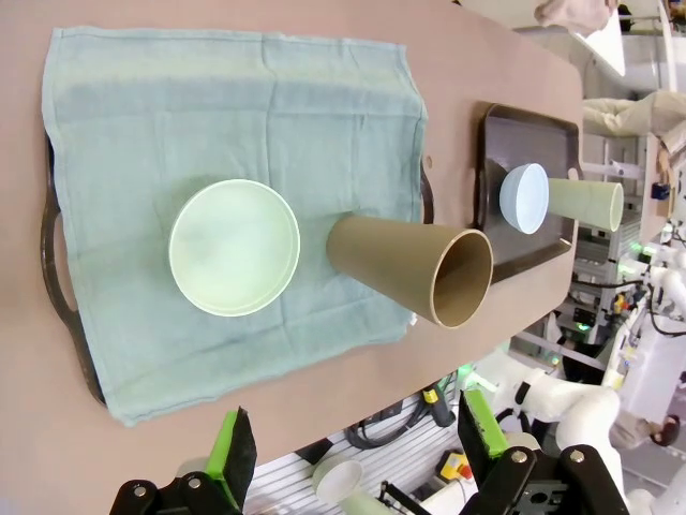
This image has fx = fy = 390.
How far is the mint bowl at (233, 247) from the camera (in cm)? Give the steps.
Actual size ≈ 11.9 cm
Opposite edges: (234, 179), (234, 317)
Size in pixels = 317 - 179 = 138 px
Distance = focal length × actual size / size in pixels = 390 × 11.9 / 138 = 33.6 cm
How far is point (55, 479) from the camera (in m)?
0.289
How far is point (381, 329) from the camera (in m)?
0.485
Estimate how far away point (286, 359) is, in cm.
42.5
